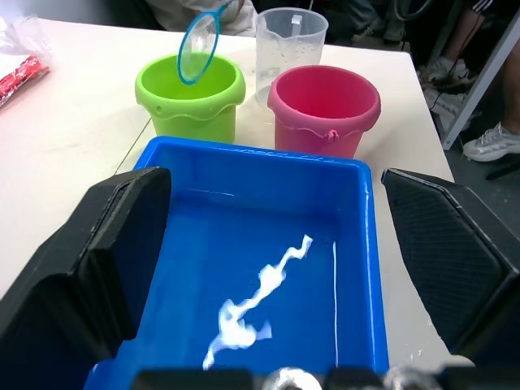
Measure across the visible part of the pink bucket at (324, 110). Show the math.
Physical size ~ 10.1 cm
Opposite edges: (267, 103), (378, 117)
Size in pixels = sqrt((378 - 267)**2 + (117 - 103)**2) = 112 px
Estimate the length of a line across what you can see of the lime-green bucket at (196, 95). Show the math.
Physical size ~ 10.5 cm
Opposite edges: (134, 88), (242, 101)
Size in pixels = sqrt((242 - 134)**2 + (101 - 88)**2) = 109 px
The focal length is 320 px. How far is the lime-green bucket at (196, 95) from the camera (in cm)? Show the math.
Distance = focal length * physical size / size in pixels = 320 * 10.5 / 109 = 30.8 cm
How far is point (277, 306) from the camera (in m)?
0.25
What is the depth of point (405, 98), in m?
0.49
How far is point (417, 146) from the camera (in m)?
0.41
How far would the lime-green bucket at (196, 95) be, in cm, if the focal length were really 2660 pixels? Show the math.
Distance = focal length * physical size / size in pixels = 2660 * 10.5 / 109 = 256.2 cm
